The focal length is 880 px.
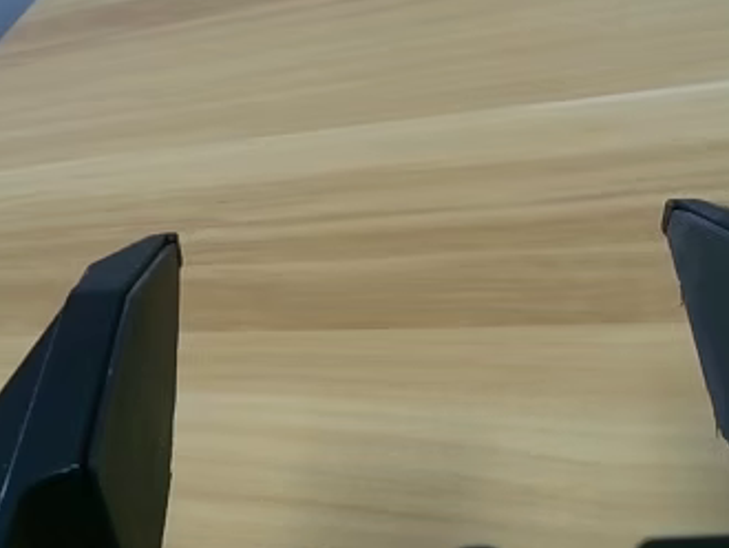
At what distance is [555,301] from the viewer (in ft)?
0.614

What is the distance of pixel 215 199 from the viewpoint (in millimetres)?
253

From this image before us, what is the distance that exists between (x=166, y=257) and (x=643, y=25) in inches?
7.24

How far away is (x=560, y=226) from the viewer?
202 mm

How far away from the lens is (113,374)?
8.8 cm

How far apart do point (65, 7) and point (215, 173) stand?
0.659 feet

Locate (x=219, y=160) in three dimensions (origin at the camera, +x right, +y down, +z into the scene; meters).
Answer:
(-0.045, -0.036, 0.268)

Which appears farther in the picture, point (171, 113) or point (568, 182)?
point (171, 113)

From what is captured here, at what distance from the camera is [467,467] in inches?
6.54

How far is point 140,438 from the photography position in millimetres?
95

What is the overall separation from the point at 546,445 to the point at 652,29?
137 mm

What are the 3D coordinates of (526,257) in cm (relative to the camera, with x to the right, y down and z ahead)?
(3.7, -0.4, 19.8)

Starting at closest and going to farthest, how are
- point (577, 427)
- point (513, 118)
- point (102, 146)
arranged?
point (577, 427) < point (513, 118) < point (102, 146)

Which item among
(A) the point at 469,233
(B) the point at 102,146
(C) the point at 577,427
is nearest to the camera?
(C) the point at 577,427

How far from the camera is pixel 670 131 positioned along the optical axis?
0.213 metres

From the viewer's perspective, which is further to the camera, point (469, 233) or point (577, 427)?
point (469, 233)

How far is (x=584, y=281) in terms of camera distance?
0.188 m

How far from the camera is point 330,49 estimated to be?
295 millimetres

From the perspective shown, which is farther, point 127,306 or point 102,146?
point 102,146

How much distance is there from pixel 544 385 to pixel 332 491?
1.82 inches

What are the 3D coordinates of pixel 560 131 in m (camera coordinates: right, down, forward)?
(0.051, -0.037, 0.226)

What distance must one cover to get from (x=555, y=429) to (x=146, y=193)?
0.506 ft

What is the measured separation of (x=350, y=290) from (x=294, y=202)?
0.042 metres
